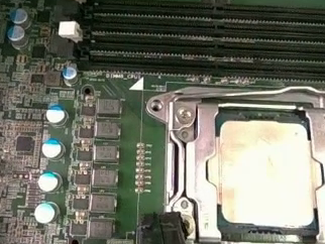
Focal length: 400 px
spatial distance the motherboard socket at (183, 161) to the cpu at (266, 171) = 3.5 cm
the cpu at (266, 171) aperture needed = 4.4 cm
